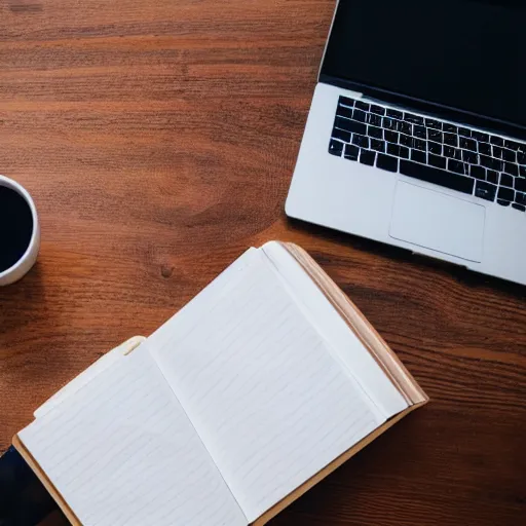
**how long the keyboard key at [437, 177] in real life
Report lengths in mm.**
about 86 millimetres

**The blank notebook page at [261, 386] width in mm?**
about 147 millimetres

**Need the closer of the blank notebook page at [261, 386] and the keyboard key at [437, 177] to the camera.**
the blank notebook page

